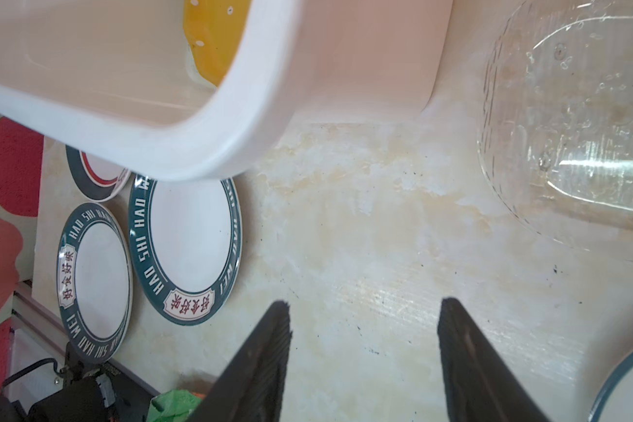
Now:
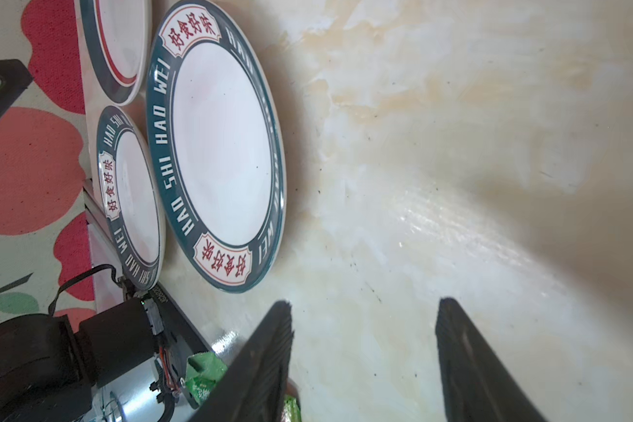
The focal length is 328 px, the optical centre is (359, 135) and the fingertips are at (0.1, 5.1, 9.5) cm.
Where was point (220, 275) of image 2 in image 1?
[187, 315]
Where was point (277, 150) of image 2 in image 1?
[237, 216]
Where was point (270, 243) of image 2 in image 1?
[229, 278]
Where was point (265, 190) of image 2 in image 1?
[226, 244]
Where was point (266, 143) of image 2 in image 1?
[228, 213]
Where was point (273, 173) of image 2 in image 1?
[233, 231]
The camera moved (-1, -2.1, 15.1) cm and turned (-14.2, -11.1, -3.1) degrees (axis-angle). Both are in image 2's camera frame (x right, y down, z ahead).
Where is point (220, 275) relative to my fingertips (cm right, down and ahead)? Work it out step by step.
Match in image 1: (187, 315)
Lens distortion: small, but non-square pixels can throw off triangulation
Depth by eye ≈ 23.2 cm
Right of the camera ≈ -9.9 cm
Down from the camera ≈ 9.3 cm
From the fingertips = (right, down, depth) − fingertips = (-9.9, 9.3, 23.2) − (0.1, 5.1, 9.5) = (-10.0, 4.2, 13.7) cm
Between the fingers? no
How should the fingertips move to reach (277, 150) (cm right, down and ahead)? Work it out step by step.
Match in image 1: (237, 216)
Lens distortion: small
Corrected for the turn = (237, 216) rotated by (14.2, 11.1, 3.1) degrees = (306, 126)
Disparity in x = 306 − 277 = 29 px
Pixels from centre = 306 − 359 = -53 px
Depth = (focal length × move right − pixels from centre × move ahead) ÷ disparity = (328 × (-1) − (-53) × 15.1) ÷ 29 = (-328 − (-800.3)) ÷ 29 = 472.3 ÷ 29 = 16.3 cm
Right of the camera = (x − centre x) × depth ÷ focal length = (277 − 359) × 16.3 ÷ 328 = -4.1 cm
Down from the camera = (y − centre y) × depth ÷ focal length = (150 − 135) × 16.3 ÷ 328 = 0.7 cm
From the fingertips = (right, down, depth) − fingertips = (-4.1, 0.7, 16.3) − (0.1, 5.1, 9.5) = (-4.2, -4.4, 6.8) cm
Between the fingers? no
